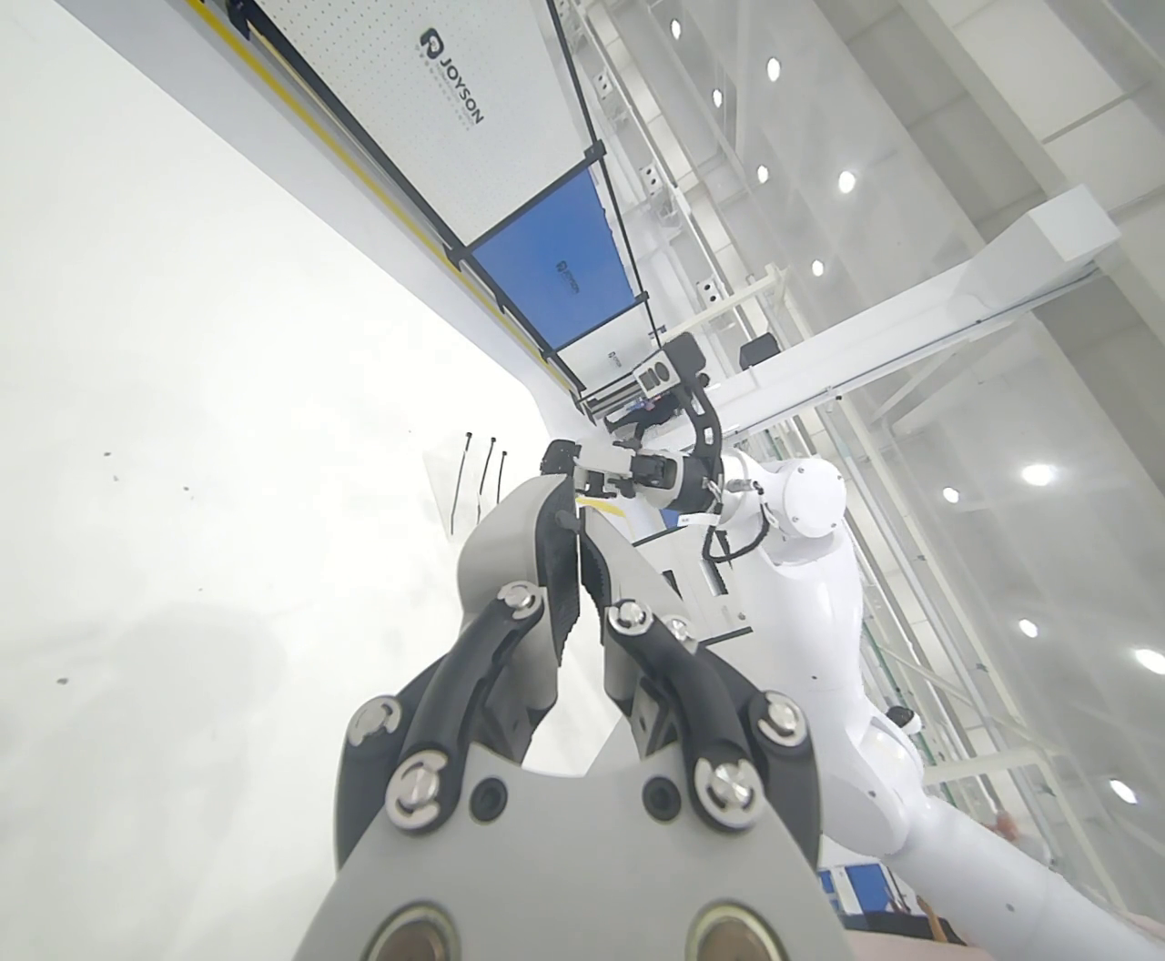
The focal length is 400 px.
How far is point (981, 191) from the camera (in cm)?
235.6
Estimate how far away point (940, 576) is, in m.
3.62
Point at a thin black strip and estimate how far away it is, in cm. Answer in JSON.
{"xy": [596, 148], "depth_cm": 190.3}
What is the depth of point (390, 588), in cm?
28.7
